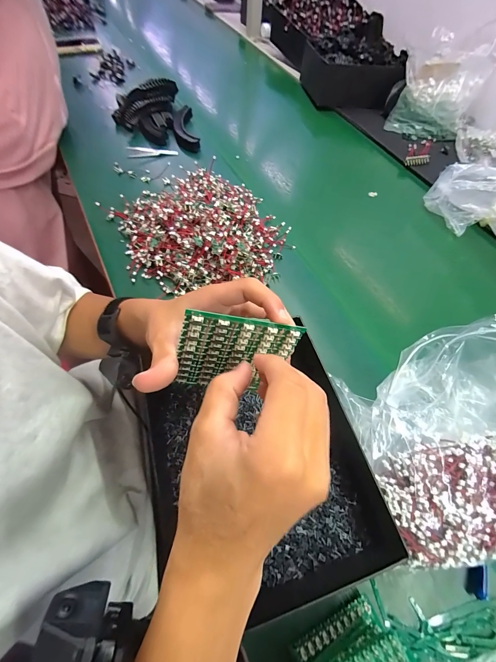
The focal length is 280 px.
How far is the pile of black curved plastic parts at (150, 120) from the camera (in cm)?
61.8
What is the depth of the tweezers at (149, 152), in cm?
59.3
